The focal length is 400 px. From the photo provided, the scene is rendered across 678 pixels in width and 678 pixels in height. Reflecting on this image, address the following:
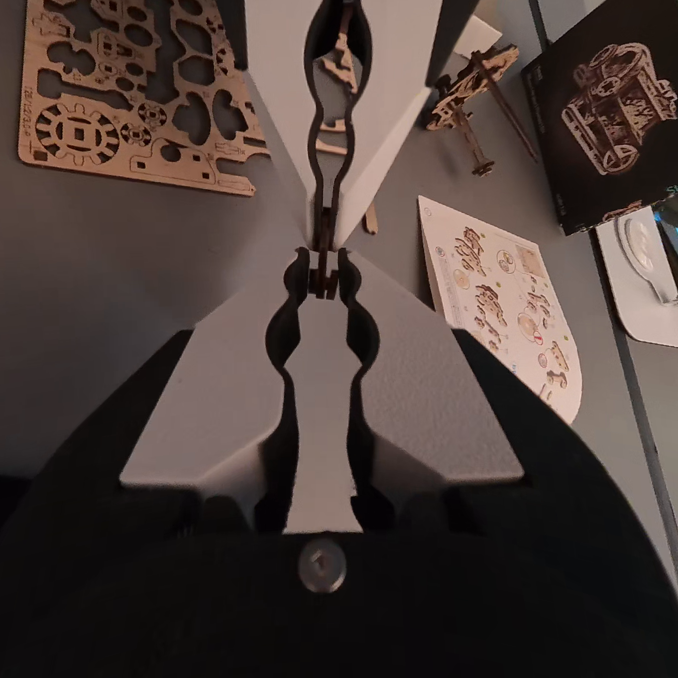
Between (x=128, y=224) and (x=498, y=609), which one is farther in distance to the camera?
(x=128, y=224)

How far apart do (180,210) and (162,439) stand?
0.465 ft

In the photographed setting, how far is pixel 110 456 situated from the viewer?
0.228 feet

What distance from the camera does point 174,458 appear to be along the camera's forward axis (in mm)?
69

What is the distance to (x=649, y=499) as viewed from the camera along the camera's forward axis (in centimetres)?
35.9

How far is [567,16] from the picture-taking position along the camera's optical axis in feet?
1.738

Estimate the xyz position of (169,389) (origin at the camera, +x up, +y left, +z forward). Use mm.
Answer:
(-9, 34, 81)

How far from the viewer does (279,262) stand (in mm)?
206

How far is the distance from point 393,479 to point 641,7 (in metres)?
0.459

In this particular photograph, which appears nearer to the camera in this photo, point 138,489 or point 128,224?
point 138,489

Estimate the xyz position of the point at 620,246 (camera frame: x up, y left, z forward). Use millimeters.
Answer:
(105, -308, 439)

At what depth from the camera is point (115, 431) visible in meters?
0.073

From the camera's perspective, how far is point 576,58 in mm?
359

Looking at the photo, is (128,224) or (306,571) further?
(128,224)

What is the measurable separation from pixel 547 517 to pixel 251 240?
17.4 cm

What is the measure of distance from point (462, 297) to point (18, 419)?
233 mm

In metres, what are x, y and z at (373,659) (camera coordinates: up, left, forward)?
(-0.033, -0.003, 0.048)

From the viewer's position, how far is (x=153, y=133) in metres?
0.177

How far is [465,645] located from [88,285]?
0.166 m

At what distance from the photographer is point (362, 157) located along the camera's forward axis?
0.418 ft

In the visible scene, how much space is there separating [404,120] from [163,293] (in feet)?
0.398
